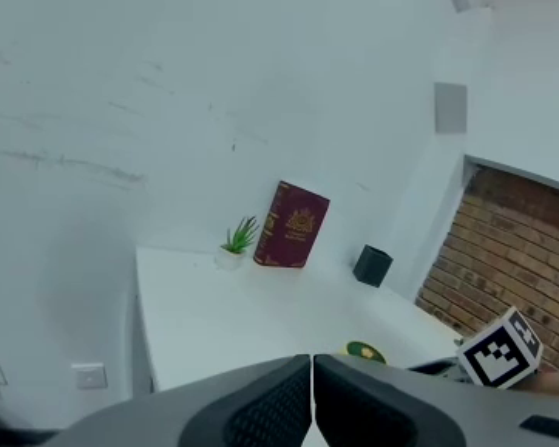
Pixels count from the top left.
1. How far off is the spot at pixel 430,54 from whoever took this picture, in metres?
The depth is 0.720 metres.
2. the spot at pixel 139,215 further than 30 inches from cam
No
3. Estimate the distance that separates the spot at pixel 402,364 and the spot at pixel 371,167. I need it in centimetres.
61.1 centimetres
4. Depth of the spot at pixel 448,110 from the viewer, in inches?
About 31.9 inches.
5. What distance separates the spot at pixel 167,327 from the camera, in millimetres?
Maybe 289 millimetres.
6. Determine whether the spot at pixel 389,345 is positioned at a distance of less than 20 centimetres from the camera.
No
